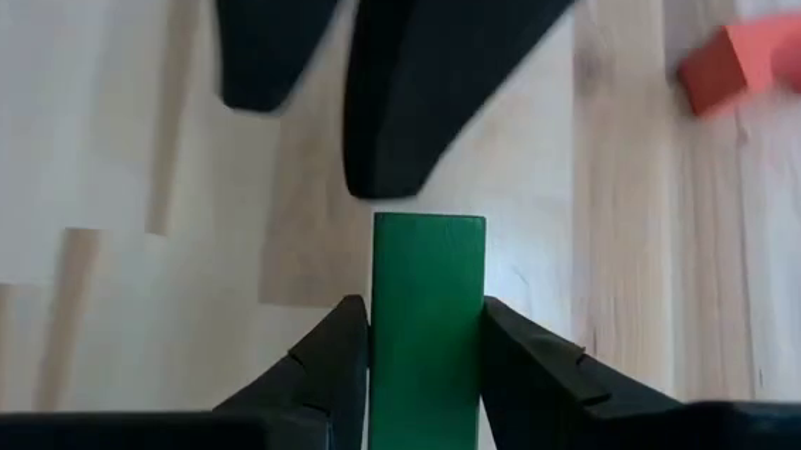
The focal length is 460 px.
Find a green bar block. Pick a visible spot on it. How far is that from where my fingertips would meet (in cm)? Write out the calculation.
Where the fingertips would meet: pixel (426, 315), depth ≈ 10.9 cm
Green bar block: pixel (429, 246), depth ≈ 9.7 cm
Forward = object depth - fingertip depth = 9.7 - 10.9 = -1.2 cm
Right of the fingertips ≈ 0.0 cm
Down from the fingertips ≈ -1.6 cm
Distance = √(forward² + right² + down²) = √((-1.2)² + 0.0² + (-1.6)²) = 2.0 cm
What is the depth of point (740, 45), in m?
0.183
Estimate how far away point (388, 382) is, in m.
0.095
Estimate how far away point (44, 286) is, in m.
0.194
